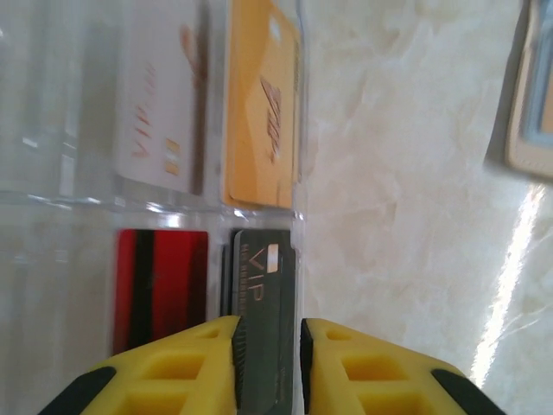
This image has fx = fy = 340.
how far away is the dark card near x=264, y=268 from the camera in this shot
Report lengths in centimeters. 13.1 centimeters.
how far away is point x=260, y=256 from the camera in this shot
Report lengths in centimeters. 12.8 centimeters.
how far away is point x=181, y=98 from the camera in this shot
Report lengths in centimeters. 12.3 centimeters.
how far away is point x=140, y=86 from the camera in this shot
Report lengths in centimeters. 10.1 centimeters.
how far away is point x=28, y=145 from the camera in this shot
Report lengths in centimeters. 17.4 centimeters.
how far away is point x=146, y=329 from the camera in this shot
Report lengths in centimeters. 10.2 centimeters.
